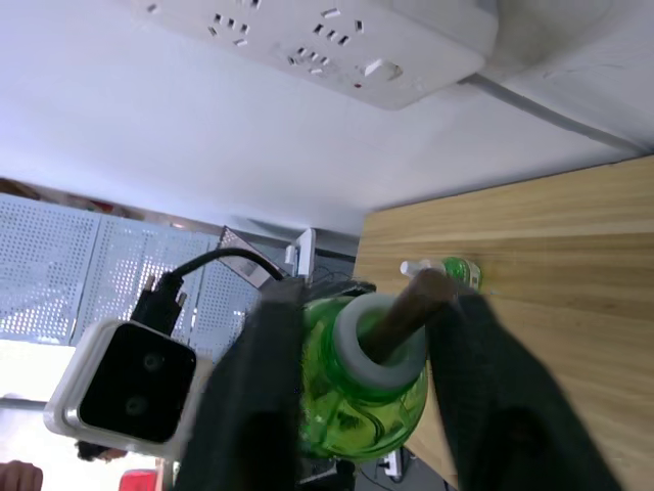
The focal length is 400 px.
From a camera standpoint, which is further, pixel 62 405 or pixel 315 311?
pixel 62 405

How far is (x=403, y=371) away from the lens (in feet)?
0.267

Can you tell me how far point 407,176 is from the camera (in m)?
0.502

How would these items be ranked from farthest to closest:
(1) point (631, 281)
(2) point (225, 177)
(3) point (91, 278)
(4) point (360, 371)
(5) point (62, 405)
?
(3) point (91, 278) > (2) point (225, 177) > (1) point (631, 281) > (5) point (62, 405) > (4) point (360, 371)

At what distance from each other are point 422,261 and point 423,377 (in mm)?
447

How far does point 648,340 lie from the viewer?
259 mm

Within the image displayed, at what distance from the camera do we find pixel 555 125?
11.38 inches

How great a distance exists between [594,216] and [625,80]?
0.126 metres

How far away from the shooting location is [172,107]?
386 millimetres

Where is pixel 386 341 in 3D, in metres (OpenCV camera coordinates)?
(0.012, 0.020, 0.080)

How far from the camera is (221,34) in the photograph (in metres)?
0.183

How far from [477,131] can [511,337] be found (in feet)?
0.956

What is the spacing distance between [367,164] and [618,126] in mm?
256

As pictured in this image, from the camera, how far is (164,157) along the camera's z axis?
602 millimetres

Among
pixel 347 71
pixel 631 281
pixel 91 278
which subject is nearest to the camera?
pixel 347 71

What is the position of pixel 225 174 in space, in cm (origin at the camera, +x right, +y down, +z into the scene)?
(-16.7, -11.3, 66.1)

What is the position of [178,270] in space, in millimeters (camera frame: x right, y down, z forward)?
(-77, 15, 209)

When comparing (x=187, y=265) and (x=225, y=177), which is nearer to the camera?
(x=187, y=265)

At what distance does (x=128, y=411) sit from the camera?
146 millimetres

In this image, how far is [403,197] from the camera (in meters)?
0.613

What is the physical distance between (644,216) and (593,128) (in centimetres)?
7.2

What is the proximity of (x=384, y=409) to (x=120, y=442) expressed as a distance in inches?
4.31

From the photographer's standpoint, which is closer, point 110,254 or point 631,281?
point 631,281
